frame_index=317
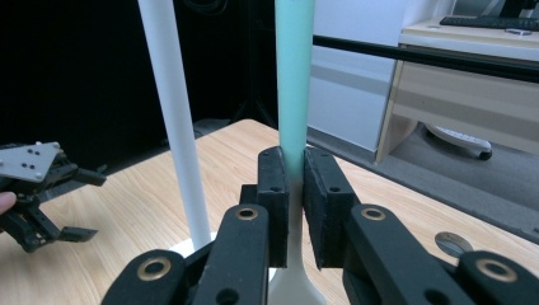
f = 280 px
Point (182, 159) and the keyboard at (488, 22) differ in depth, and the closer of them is point (182, 159).
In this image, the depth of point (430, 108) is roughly 51.9 in.
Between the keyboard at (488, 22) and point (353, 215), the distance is 61.9 in.
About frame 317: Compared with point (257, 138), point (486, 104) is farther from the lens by 18.1 in.
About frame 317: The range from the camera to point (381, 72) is 54.9 in.
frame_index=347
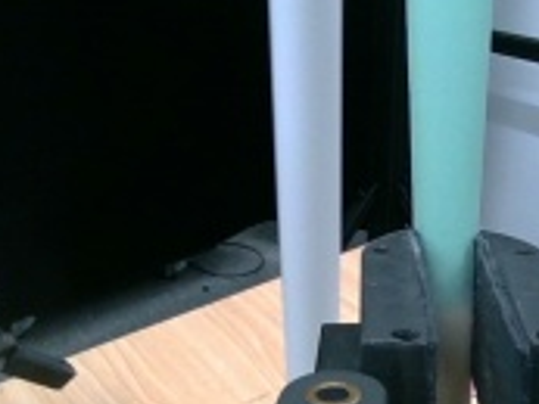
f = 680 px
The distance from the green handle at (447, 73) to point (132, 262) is 67.5 in.
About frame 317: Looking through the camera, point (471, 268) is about 2.1 in away.
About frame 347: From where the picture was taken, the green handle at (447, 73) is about 3.3 in away.
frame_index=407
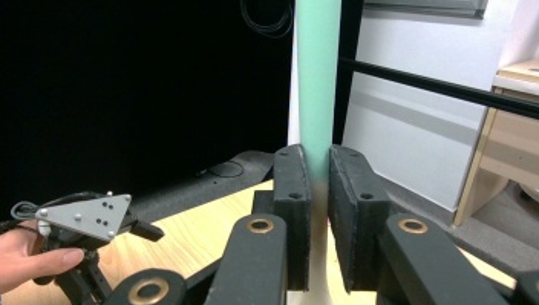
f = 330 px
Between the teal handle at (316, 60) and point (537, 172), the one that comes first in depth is the teal handle at (316, 60).
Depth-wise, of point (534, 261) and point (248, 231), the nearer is point (248, 231).
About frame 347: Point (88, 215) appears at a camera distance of 64.7 in.
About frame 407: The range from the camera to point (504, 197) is 69.1 in.
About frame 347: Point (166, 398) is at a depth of 21.8 in.
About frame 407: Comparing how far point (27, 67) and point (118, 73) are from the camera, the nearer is point (27, 67).
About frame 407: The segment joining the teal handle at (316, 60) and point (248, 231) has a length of 1.8 in.
